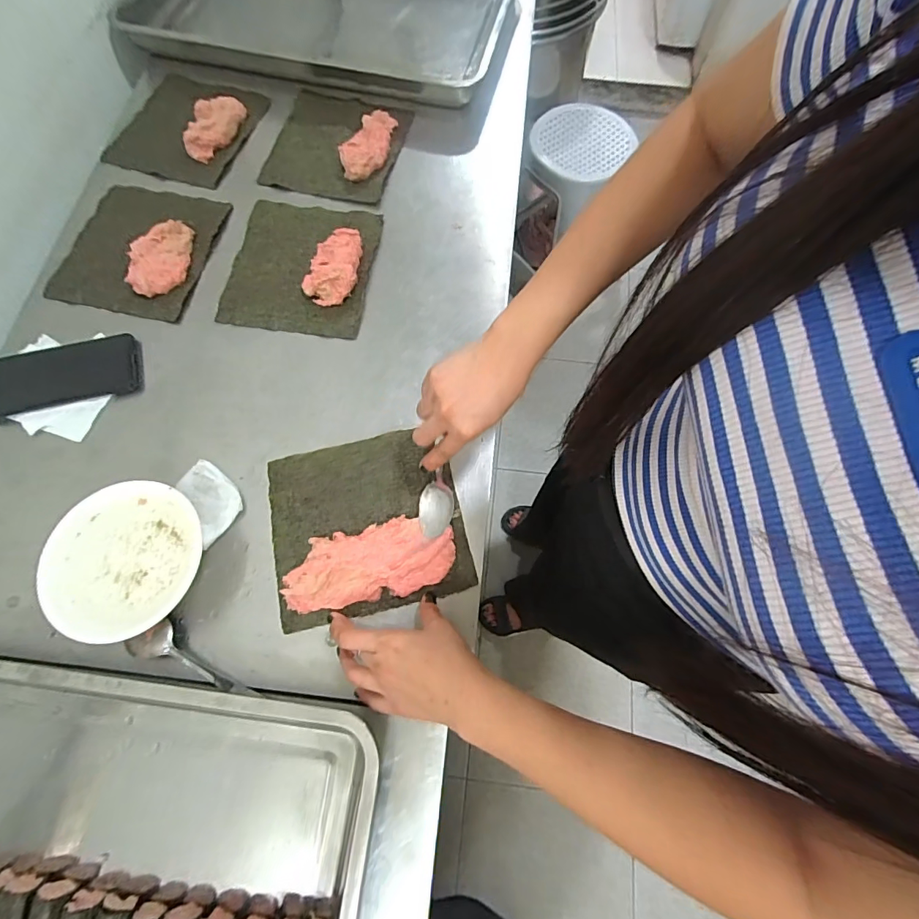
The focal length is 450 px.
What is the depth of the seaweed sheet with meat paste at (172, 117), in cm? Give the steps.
Opposite edges: (102, 161), (269, 101)
Actual size ≈ 25.8 cm
Size in pixels = √((269 − 102)² + (161 − 101)²) = 177 px
Distance from the camera = focal length × actual size ÷ size in pixels = 450 × 25.8 ÷ 177 = 65.6 cm
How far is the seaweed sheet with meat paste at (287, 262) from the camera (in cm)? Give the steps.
Opposite edges: (234, 260), (370, 278)
Actual size ≈ 17.6 cm
Size in pixels = √((370 − 234)² + (278 − 260)²) = 137 px
Distance from the camera = focal length × actual size ÷ size in pixels = 450 × 17.6 ÷ 137 = 57.8 cm
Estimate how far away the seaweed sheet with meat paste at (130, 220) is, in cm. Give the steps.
Opposite edges: (44, 296), (231, 205)
Actual size ≈ 26.8 cm
Size in pixels = √((231 − 44)² + (296 − 205)²) = 208 px
Distance from the camera = focal length × actual size ÷ size in pixels = 450 × 26.8 ÷ 208 = 58.0 cm
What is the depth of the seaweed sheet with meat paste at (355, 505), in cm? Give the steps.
Opposite edges: (273, 560), (461, 514)
Actual size ≈ 20.1 cm
Size in pixels = √((461 − 273)² + (560 − 514)²) = 194 px
Distance from the camera = focal length × actual size ÷ size in pixels = 450 × 20.1 ÷ 194 = 46.6 cm
